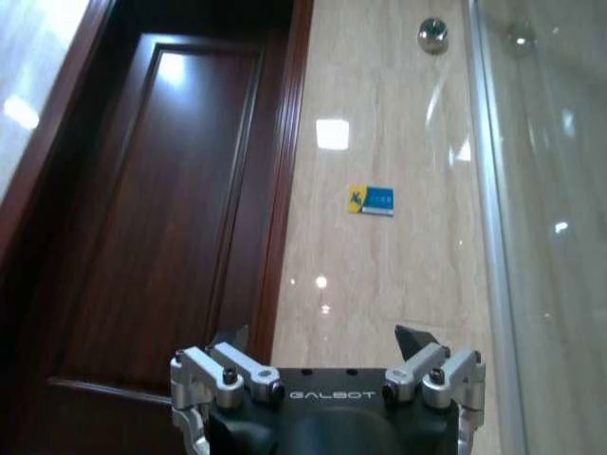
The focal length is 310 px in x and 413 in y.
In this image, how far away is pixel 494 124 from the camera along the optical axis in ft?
2.732

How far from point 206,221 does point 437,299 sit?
661mm

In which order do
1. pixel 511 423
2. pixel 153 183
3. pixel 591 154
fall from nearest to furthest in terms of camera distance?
1. pixel 511 423
2. pixel 591 154
3. pixel 153 183

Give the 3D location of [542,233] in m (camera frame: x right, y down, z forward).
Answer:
(0.553, 0.005, 0.725)

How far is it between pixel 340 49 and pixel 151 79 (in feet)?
2.320

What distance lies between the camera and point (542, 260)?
0.704 meters

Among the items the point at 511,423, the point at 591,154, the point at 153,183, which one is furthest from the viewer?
the point at 153,183

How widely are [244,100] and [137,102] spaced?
39.4 cm

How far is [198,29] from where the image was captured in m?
1.243

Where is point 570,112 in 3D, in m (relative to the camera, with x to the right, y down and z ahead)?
(0.717, -0.242, 0.839)

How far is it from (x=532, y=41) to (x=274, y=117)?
810mm

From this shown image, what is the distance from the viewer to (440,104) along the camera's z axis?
0.912m

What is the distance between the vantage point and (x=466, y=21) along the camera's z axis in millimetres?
1013

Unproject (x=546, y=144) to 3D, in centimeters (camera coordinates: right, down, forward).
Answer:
(62.2, -16.8, 79.9)

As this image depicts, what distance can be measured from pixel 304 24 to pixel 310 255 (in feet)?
2.084

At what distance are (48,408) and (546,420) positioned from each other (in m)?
1.138

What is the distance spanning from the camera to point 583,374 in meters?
0.615

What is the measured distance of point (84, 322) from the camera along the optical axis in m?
0.856

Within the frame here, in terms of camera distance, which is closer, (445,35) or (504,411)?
(504,411)

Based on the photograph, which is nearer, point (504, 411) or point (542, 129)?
point (504, 411)

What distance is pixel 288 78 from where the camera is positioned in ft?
3.149

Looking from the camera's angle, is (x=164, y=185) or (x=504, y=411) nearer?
(x=504, y=411)

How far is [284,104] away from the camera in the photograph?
36.25 inches
